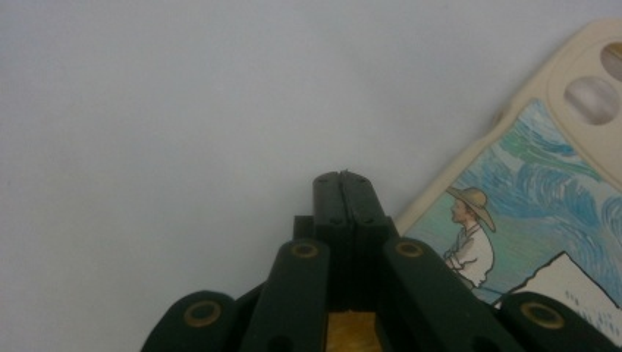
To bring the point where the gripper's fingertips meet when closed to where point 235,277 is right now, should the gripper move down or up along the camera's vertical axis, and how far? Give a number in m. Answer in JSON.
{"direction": "down", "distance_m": 0.029}

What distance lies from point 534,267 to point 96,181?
0.496ft

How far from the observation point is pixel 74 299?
0.364 feet

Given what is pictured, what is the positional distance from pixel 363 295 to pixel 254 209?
0.186 ft

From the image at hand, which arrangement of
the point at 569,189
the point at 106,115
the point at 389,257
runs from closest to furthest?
1. the point at 389,257
2. the point at 569,189
3. the point at 106,115

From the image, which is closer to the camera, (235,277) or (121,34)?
(235,277)

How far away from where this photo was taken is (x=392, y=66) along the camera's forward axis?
0.427ft

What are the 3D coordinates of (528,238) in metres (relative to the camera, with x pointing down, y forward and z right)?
(0.018, 0.093, 0.064)

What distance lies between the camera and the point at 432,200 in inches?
4.59

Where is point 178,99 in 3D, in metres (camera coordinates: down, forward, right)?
(-0.031, 0.128, -0.053)

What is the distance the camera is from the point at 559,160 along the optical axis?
0.116 meters

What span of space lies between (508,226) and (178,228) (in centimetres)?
10.9

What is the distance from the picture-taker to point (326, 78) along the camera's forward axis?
0.129m

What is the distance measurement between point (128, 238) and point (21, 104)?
0.073 meters

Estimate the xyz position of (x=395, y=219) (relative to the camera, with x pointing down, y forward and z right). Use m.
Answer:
(0.015, 0.107, 0.028)

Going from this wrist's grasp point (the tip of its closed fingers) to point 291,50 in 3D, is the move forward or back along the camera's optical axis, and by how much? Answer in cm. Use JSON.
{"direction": "forward", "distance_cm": 2.0}

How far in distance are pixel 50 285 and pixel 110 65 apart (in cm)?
8.7

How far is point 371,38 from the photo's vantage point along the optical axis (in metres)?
0.133

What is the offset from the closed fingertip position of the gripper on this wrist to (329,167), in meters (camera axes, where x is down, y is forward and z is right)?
(-0.010, 0.009, -0.002)

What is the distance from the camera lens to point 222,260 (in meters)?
0.114

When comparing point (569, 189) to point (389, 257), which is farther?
point (569, 189)

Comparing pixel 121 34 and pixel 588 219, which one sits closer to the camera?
pixel 588 219

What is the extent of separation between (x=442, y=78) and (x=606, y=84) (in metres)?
0.065

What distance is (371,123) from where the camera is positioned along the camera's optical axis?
0.125 meters

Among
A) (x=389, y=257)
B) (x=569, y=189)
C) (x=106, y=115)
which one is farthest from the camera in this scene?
(x=106, y=115)

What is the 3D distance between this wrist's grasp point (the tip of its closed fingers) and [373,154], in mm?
23

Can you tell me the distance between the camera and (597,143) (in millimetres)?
121
